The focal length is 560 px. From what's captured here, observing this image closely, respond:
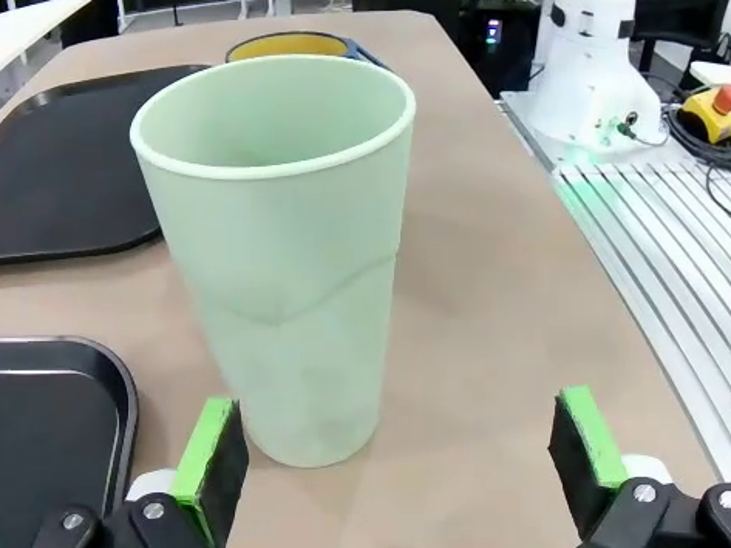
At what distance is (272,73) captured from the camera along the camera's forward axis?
19.5 centimetres

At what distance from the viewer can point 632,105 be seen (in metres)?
0.710

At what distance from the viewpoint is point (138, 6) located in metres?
3.878

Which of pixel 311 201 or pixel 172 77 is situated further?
pixel 172 77

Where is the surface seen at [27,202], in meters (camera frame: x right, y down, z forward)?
(-0.285, -0.056, 0.409)

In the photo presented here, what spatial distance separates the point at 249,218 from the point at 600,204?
60.8 cm

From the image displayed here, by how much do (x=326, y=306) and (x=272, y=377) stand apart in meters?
0.040

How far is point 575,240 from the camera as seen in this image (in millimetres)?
363

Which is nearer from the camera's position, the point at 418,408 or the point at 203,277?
the point at 203,277

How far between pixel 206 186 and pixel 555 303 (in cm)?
24.2

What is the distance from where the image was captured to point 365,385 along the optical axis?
21.3 cm

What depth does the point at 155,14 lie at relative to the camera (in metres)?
3.927

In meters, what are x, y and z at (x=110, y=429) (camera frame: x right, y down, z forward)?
(-0.126, 0.077, 0.250)

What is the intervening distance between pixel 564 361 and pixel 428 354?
73mm

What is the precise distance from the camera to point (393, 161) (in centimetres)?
14.9

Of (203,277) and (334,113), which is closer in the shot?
(203,277)

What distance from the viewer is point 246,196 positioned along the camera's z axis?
0.133m

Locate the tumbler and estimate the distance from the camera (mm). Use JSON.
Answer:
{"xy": [283, 266], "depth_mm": 150}
